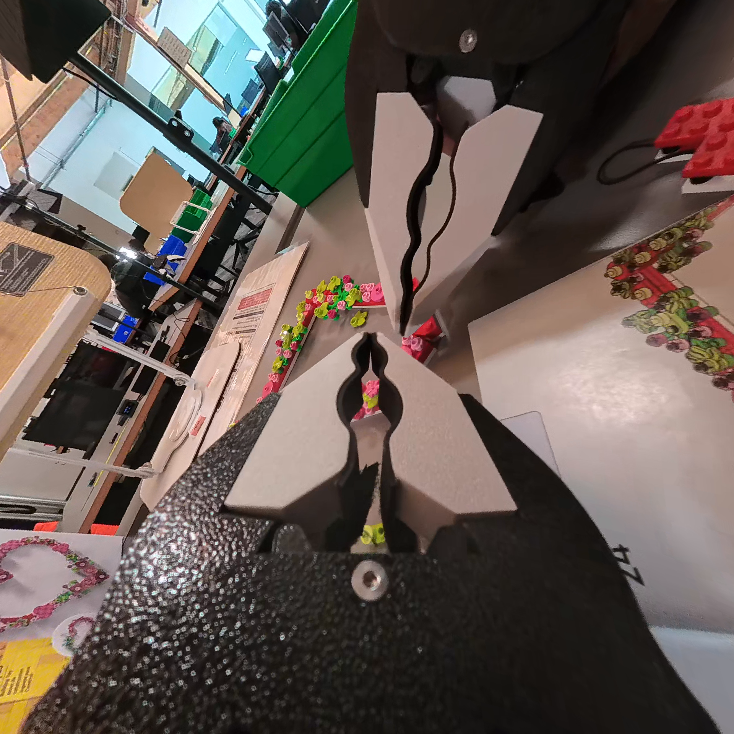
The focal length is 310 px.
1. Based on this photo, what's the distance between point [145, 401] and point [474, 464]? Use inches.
My estimate is 64.4 inches.
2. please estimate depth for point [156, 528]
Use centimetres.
The camera is 6.0 centimetres from point [156, 528].
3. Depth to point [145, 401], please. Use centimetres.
Depth: 136.0 centimetres.
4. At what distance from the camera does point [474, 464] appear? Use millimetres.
Looks like 74 millimetres.
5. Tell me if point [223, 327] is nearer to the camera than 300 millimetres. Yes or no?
no
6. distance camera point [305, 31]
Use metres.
Maybe 3.967 metres.
